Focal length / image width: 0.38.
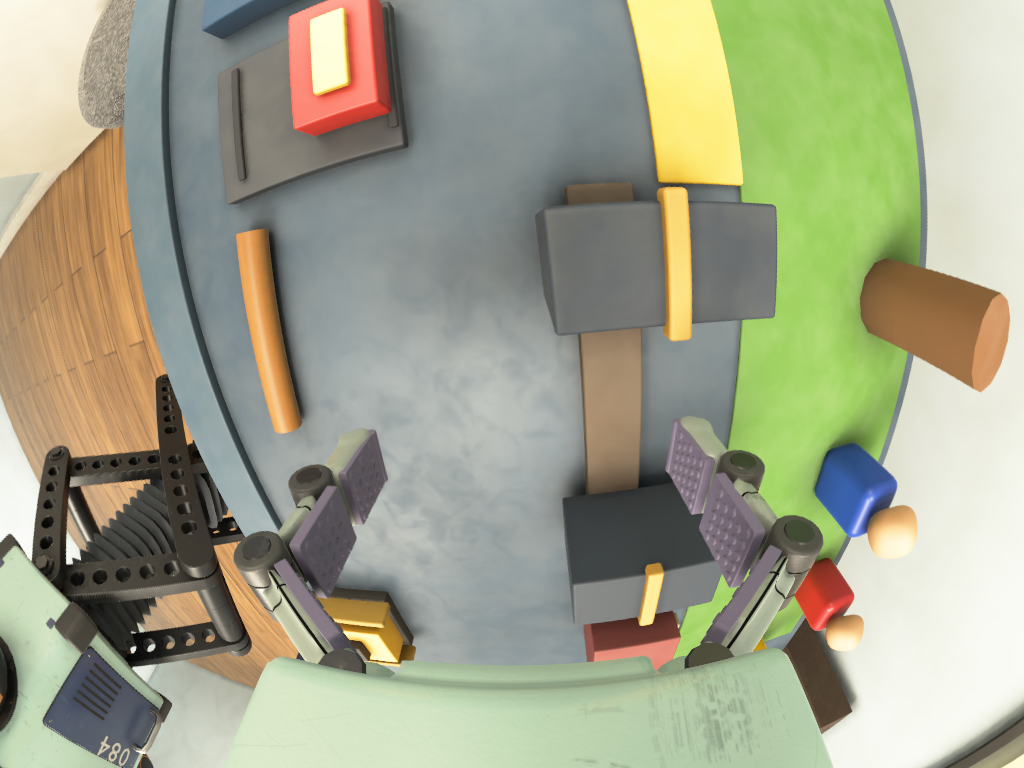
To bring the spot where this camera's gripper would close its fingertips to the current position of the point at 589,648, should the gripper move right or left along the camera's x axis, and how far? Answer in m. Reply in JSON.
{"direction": "right", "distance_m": 0.064}

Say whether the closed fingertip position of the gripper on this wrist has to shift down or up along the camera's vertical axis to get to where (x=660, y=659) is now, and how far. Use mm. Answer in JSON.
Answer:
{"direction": "down", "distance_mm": 206}

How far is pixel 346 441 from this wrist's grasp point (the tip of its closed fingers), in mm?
63

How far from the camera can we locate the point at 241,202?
0.216 meters

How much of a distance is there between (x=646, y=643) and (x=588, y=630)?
0.065 m

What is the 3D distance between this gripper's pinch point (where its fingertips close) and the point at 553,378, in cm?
13.3

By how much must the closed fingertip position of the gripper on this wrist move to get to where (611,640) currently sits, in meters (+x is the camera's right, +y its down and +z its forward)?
(0.072, 0.175, 0.115)

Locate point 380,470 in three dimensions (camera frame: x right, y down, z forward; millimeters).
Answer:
(-49, 32, 137)

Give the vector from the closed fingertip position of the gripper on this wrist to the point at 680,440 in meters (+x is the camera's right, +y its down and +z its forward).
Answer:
(0.053, -0.005, -0.013)

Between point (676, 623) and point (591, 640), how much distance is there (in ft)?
0.230

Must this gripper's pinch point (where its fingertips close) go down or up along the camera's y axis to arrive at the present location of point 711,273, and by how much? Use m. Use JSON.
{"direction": "up", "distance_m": 0.068}

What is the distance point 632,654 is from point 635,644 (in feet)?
0.047

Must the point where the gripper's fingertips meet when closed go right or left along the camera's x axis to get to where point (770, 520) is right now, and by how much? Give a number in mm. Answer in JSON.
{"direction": "right", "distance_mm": 61}

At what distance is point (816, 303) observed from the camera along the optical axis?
0.231m

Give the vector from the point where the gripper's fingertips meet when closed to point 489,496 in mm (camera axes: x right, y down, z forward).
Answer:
(-23, 67, 170)

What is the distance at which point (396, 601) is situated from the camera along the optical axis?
375 mm

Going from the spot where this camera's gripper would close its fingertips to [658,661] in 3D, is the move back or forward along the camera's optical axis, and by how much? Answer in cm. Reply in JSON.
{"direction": "forward", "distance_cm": 11.8}

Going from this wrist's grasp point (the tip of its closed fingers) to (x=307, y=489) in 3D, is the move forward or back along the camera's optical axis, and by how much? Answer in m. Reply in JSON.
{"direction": "back", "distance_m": 0.037}

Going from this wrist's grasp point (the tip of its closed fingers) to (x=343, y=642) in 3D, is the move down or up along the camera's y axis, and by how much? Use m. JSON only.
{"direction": "down", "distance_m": 0.027}

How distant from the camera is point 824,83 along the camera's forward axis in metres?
0.161
